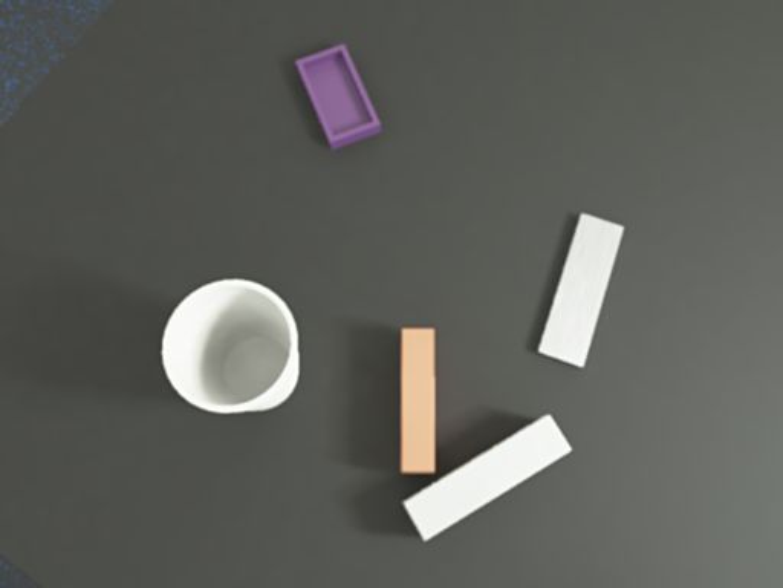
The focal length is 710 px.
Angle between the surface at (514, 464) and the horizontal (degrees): 0°
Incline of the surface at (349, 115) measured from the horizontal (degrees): 0°
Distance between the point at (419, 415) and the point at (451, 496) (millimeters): 56 mm
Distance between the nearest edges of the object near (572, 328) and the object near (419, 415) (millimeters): 77 mm
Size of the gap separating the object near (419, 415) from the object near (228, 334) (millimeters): 71 mm
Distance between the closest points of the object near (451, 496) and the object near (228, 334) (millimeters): 105 mm
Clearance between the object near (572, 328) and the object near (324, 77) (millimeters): 170 mm
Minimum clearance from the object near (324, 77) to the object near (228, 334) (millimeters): 153 mm
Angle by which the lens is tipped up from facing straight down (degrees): 16°
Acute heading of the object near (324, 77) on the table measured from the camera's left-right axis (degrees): 68°
